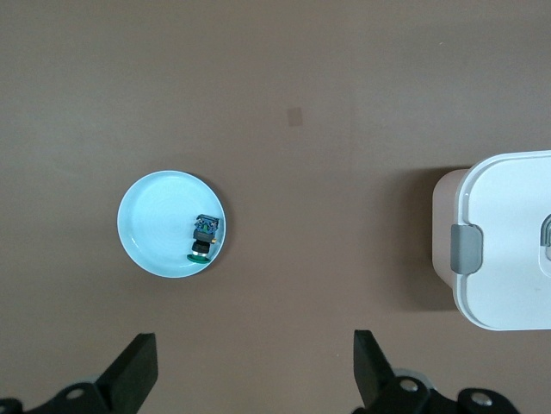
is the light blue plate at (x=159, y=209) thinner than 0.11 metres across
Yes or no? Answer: No
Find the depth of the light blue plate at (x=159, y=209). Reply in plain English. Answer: The light blue plate at (x=159, y=209) is at a depth of 574 millimetres.
